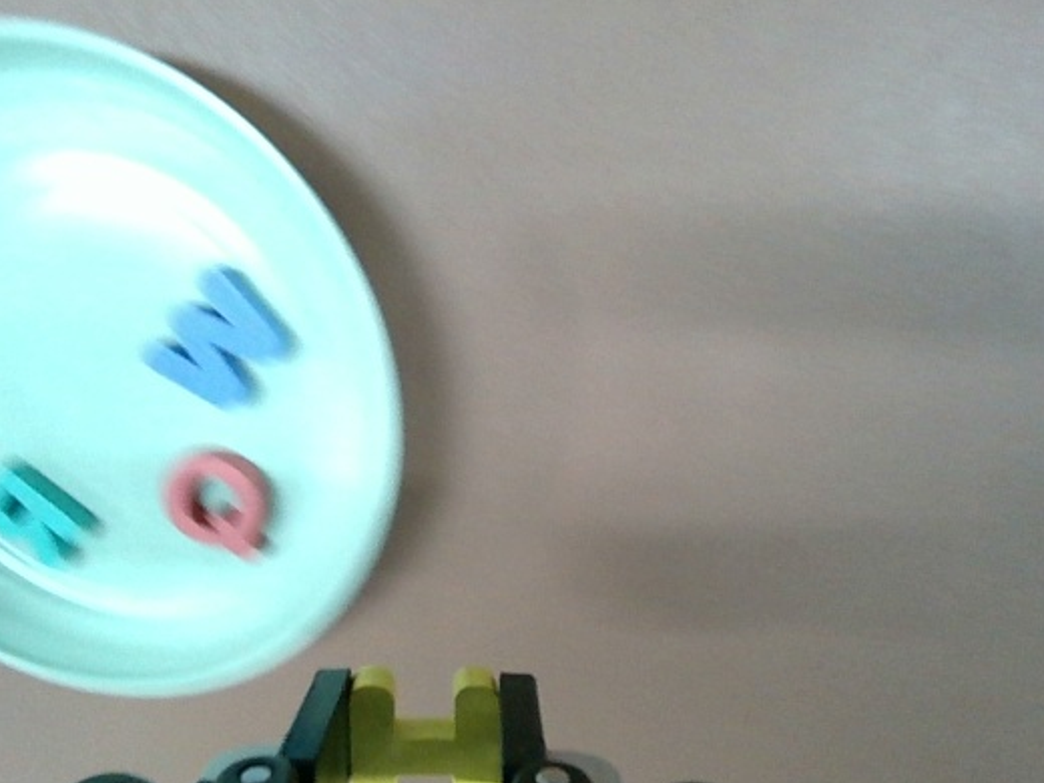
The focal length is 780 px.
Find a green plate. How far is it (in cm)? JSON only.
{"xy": [35, 191], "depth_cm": 22.8}
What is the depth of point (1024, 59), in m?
0.192
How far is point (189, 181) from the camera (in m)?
0.220
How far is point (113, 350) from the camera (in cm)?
24.2
